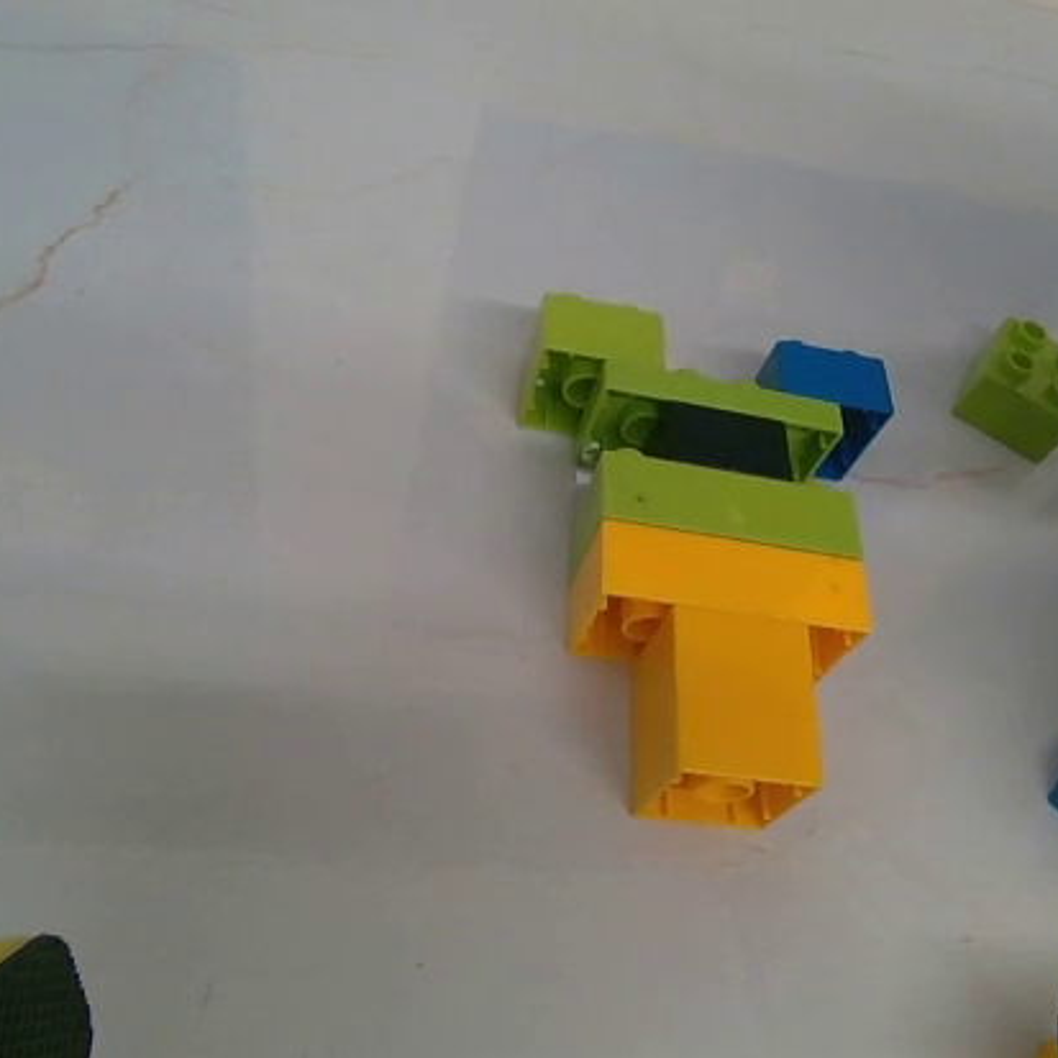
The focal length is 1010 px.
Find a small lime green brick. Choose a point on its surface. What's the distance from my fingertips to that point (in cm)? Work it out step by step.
Where the fingertips would meet: at (574, 988), depth ≈ 9.4 cm
Small lime green brick: at (1023, 385), depth ≈ 30.0 cm
Forward = object depth - fingertip depth = 30.0 - 9.4 = 20.6 cm
Right of the fingertips ≈ 13.8 cm
Down from the fingertips ≈ -10.3 cm
Straight-line distance = √(forward² + right² + down²) = √(20.6² + 13.8² + (-10.3)²) = 26.8 cm
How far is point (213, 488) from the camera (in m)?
0.24
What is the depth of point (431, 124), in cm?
32.2
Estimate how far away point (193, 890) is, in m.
0.20
